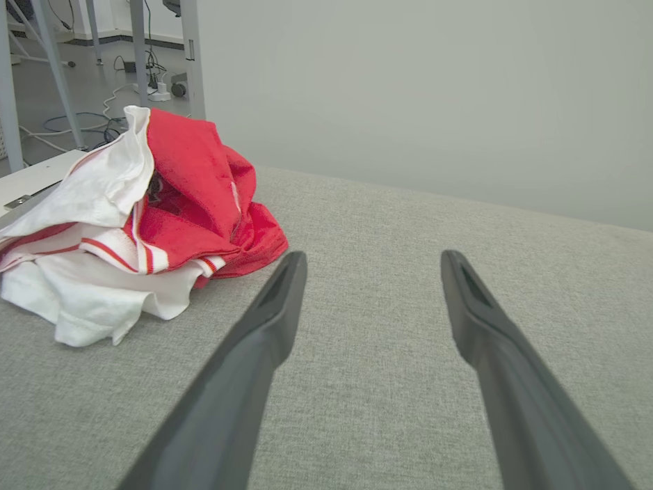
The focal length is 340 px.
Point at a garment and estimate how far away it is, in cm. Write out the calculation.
Pixel: (122, 186)
Edge pixels: (51, 321), (235, 151)
Apparent size = √((235 − 51)² + (321 − 151)²) = 251 px
Physical size ≈ 18.4 cm
Depth = focal length × physical size / apparent size = 340 × 18.4 / 251 = 24.9 cm
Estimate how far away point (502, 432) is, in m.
0.06
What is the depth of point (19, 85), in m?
1.61
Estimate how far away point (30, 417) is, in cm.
17.0
